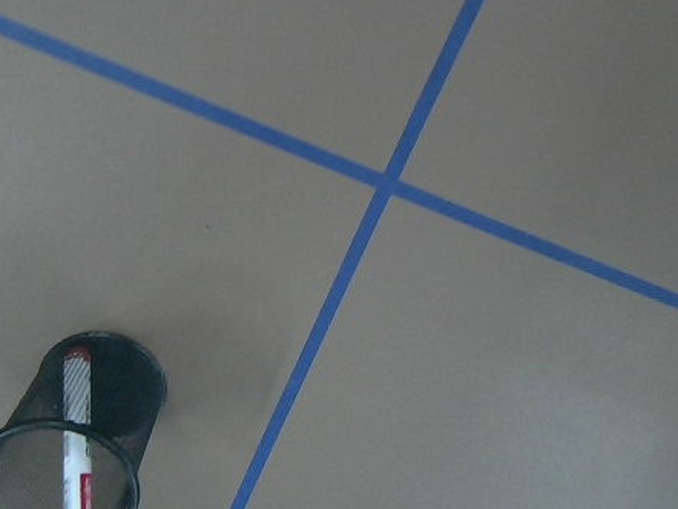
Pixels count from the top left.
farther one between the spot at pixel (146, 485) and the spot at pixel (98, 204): spot at pixel (146, 485)
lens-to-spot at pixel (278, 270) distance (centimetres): 46.9
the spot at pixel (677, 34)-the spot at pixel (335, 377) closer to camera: spot at pixel (677, 34)
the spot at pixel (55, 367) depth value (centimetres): 45.0
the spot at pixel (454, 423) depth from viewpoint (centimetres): 52.4
